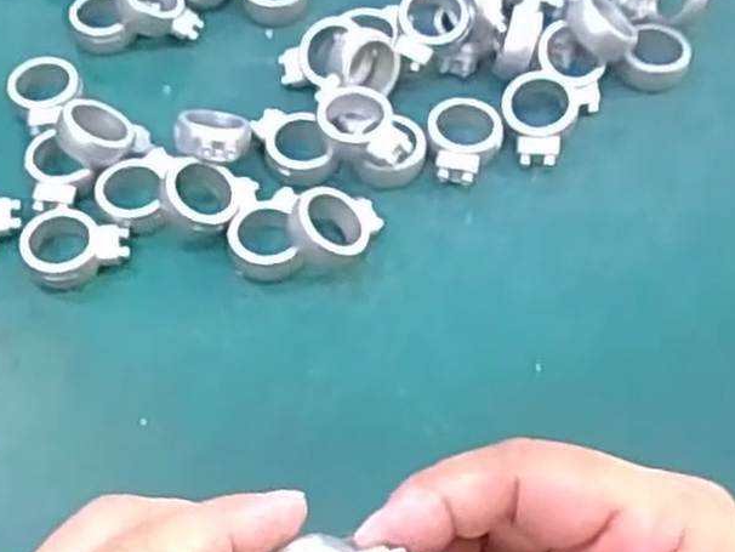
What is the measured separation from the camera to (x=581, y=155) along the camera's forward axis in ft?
1.13

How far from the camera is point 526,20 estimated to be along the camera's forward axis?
0.35 meters

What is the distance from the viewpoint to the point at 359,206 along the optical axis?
314 millimetres

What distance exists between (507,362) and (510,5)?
13.4cm

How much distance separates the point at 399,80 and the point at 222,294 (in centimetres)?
11.0

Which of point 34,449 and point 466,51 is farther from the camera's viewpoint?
point 466,51

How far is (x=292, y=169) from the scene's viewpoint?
328 mm

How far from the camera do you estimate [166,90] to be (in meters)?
0.36

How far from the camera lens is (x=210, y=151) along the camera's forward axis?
31.4 cm

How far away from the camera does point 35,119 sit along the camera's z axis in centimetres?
33.7

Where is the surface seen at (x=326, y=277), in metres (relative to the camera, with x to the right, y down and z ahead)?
(-0.013, 0.000, 0.312)

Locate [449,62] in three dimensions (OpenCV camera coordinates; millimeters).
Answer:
(30, -78, 361)

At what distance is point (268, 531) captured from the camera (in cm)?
20.1

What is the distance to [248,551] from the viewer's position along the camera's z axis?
199 millimetres

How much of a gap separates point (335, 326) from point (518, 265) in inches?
2.55

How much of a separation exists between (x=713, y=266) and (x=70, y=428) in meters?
0.21

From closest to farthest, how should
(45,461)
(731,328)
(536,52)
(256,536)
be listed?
1. (256,536)
2. (45,461)
3. (731,328)
4. (536,52)

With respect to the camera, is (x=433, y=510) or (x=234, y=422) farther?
(x=234, y=422)

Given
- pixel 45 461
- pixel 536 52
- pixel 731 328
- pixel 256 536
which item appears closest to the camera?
pixel 256 536

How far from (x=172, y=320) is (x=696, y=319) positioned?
16.3cm

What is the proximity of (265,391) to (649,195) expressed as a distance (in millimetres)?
148

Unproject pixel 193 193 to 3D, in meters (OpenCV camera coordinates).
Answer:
(-0.060, -0.028, 0.327)
